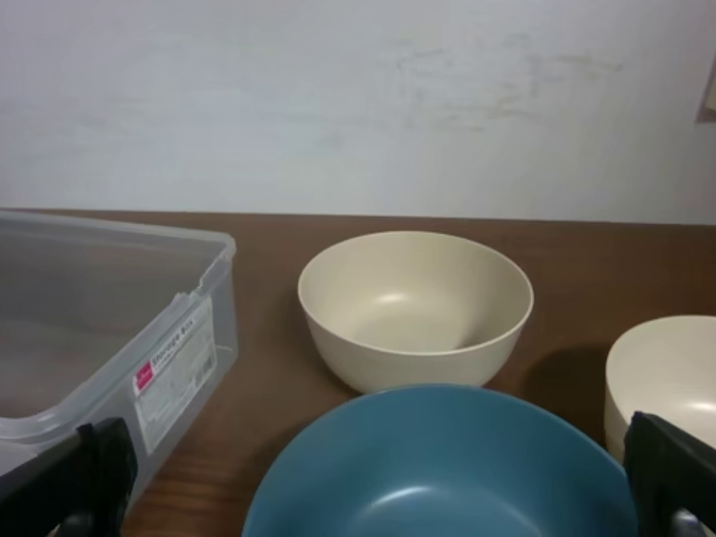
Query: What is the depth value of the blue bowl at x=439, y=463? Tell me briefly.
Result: Around 26.3 cm.
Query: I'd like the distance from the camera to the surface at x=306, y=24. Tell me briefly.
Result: About 53.5 cm from the camera.
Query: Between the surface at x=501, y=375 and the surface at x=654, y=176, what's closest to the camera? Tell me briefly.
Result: Closer: the surface at x=501, y=375
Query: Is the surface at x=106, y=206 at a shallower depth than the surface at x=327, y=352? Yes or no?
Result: No.
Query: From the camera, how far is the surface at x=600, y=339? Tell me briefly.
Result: Roughly 40.3 cm from the viewpoint.
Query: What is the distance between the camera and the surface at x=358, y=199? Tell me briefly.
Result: Roughly 63.0 cm from the viewpoint.
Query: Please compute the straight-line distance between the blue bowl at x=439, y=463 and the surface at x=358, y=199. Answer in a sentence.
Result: I'd say 41.8 cm.
